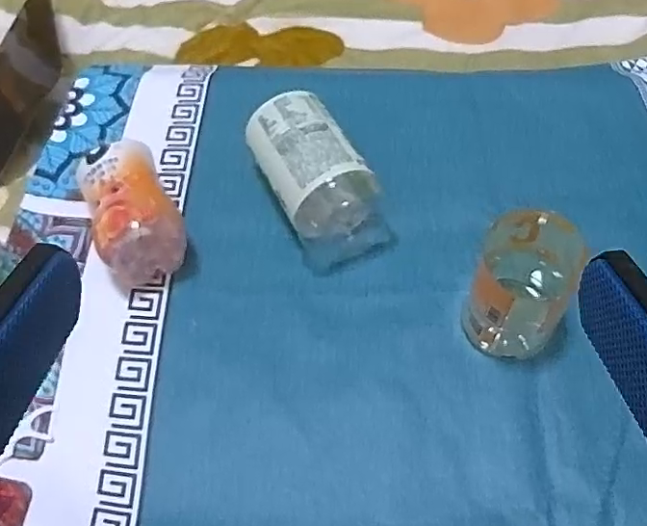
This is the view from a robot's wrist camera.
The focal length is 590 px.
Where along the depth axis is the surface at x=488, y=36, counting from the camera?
810 mm.
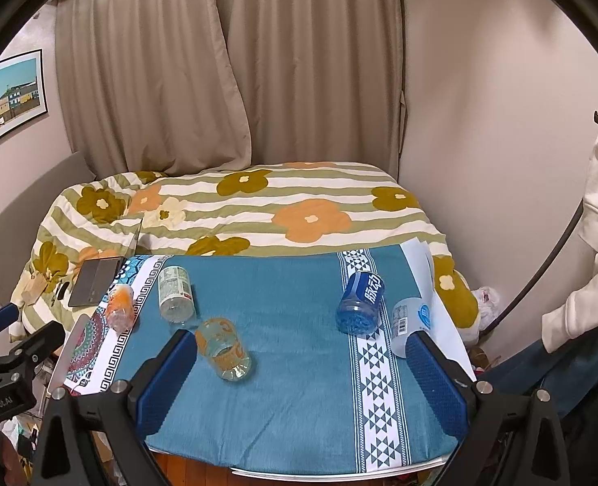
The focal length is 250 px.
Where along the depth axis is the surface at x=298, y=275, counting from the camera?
480 mm.
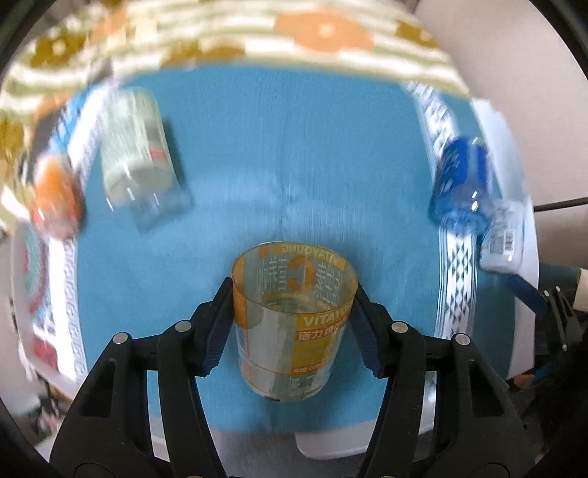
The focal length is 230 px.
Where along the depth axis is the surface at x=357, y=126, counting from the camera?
221 mm.
